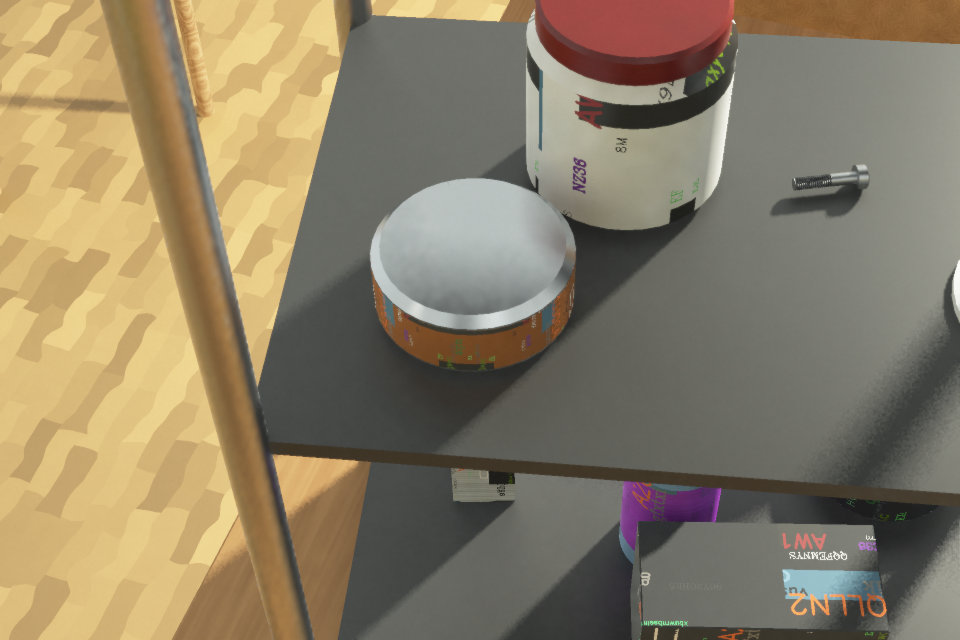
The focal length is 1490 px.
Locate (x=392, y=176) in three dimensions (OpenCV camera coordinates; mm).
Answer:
(-40, -66, 688)

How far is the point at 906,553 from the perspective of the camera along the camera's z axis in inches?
34.35

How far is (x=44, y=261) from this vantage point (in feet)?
7.672

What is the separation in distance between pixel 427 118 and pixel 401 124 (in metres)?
0.013

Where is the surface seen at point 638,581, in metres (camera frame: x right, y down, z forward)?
(0.084, 0.139, 0.789)

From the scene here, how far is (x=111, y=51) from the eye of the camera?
105.01 inches

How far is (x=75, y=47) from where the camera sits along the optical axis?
2.677 m

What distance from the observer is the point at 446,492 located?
2.978 feet

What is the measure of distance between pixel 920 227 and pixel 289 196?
1.838 metres

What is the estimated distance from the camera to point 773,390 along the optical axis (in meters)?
0.603

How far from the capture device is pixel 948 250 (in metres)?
0.650

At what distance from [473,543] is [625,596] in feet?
0.313

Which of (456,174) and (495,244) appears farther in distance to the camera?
(456,174)

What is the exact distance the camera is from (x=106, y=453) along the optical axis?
209.6cm

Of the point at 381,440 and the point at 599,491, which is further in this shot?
the point at 599,491

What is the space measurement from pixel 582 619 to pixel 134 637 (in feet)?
3.921

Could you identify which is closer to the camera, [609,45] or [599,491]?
[609,45]
